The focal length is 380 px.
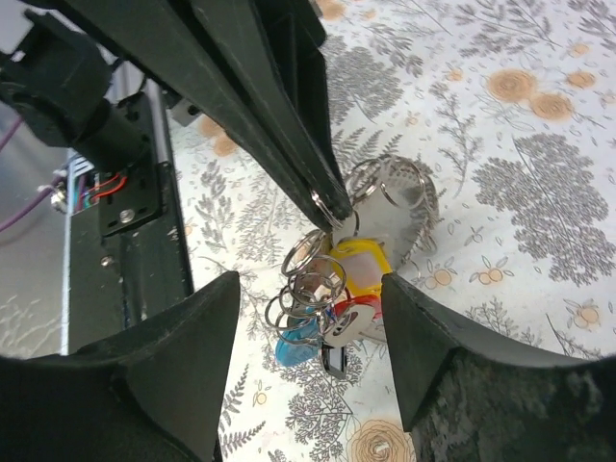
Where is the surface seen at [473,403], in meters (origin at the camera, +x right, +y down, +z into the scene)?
(0.028, 0.029, 0.065)

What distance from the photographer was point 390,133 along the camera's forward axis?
13.80 inches

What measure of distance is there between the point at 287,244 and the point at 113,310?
0.559 ft

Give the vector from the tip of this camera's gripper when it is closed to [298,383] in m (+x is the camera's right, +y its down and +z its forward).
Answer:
(-0.008, 0.089, 0.123)

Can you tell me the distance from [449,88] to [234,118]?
0.306 m

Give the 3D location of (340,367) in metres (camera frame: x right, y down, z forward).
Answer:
(0.015, 0.069, 0.197)

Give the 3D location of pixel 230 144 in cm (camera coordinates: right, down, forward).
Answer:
(-8.6, -9.6, 39.9)

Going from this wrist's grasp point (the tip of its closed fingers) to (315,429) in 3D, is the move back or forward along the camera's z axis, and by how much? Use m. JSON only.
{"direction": "forward", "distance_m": 0.106}

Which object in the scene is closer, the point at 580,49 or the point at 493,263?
the point at 493,263

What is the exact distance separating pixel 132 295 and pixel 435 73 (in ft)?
1.175

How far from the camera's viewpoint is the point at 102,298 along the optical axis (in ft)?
1.143

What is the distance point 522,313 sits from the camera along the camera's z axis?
0.255 metres

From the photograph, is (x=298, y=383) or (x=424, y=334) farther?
(x=298, y=383)

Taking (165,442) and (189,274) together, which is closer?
(165,442)

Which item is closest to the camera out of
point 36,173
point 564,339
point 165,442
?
point 165,442

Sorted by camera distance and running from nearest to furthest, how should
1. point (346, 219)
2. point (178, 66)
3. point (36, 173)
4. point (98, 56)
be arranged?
point (178, 66), point (346, 219), point (98, 56), point (36, 173)

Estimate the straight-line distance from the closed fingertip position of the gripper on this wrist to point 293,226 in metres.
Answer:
0.186

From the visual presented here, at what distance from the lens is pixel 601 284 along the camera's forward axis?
0.249m

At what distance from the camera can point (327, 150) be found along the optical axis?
138 mm

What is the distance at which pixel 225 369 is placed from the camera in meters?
0.127

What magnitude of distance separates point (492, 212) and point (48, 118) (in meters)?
0.373

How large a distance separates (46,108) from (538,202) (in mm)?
403

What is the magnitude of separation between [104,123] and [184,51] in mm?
314

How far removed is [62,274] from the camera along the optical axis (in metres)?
0.377

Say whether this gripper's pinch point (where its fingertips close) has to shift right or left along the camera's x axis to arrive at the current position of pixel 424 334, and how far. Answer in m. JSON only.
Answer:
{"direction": "right", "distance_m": 0.029}

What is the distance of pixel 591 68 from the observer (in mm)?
325

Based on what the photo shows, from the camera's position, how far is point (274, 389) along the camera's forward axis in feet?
0.902
